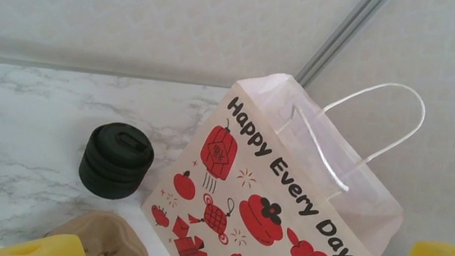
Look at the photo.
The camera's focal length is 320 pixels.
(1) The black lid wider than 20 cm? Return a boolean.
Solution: false
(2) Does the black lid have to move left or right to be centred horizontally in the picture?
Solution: right
